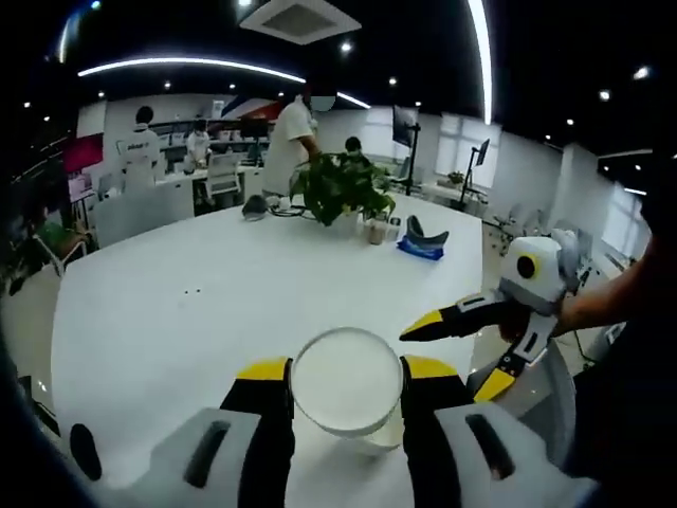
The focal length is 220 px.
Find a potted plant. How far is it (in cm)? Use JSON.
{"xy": [340, 184], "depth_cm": 73.7}
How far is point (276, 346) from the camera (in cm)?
37.1
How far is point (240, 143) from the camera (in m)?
4.410
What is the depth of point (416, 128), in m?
1.909
